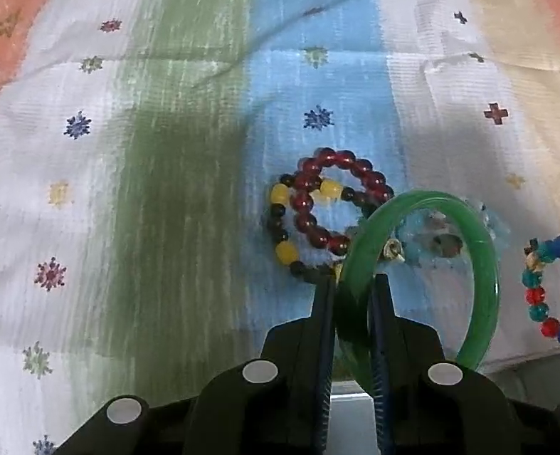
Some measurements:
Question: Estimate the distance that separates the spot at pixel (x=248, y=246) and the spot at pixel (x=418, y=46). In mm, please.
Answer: around 224 millimetres

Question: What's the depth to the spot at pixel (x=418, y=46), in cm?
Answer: around 33.7 centimetres

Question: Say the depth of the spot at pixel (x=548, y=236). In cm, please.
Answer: around 27.2 centimetres

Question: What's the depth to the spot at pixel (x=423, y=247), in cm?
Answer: around 27.3 centimetres

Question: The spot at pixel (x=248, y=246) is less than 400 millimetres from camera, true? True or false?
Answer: true

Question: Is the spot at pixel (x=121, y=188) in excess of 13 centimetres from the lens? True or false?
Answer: true

